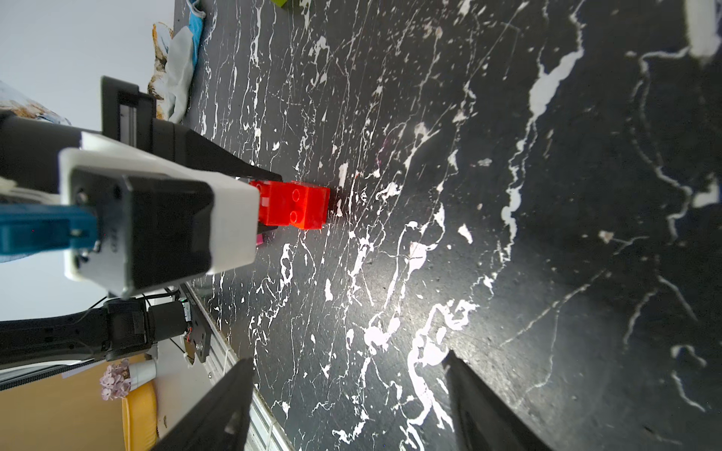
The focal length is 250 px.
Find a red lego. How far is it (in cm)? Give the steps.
Location: (294, 202)
Edges: (285, 225), (290, 182)
Size in pixels = sqrt((290 - 285)**2 + (225 - 182)**2) = 43 px
True size ~ 3.2 cm
Distance = focal length * true size / size in pixels = 250 * 3.2 / 43 = 18.6 cm
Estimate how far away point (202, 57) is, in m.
0.438
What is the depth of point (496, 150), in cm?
14.2
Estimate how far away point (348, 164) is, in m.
0.216
